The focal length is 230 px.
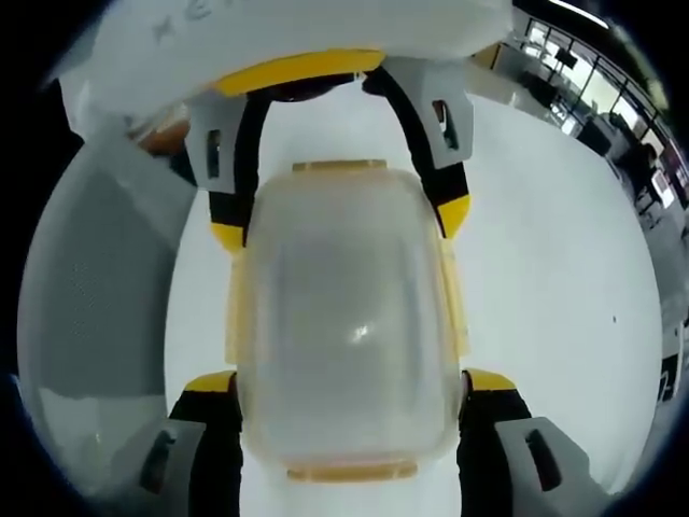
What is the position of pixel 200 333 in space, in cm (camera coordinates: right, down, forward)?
(-13.2, 6.0, 16.8)

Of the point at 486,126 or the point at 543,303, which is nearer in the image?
the point at 543,303

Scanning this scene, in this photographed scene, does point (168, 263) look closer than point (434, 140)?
No

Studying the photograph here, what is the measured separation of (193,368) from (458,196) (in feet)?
0.79

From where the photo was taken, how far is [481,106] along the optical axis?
0.32 m

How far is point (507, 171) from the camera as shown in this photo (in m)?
0.24

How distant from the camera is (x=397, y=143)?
0.820 ft

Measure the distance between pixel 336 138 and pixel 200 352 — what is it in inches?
10.96

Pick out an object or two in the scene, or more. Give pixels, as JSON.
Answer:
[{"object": "container", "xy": [345, 324]}]

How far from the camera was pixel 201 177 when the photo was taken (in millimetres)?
85

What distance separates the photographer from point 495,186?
0.750 feet

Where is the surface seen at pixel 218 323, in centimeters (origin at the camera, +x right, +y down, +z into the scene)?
(-11.3, 4.9, 17.2)

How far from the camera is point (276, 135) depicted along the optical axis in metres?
0.26

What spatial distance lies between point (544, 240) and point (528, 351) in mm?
139

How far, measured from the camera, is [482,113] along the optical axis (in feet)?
1.00

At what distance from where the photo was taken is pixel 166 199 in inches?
7.74

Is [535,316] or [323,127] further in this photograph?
[323,127]
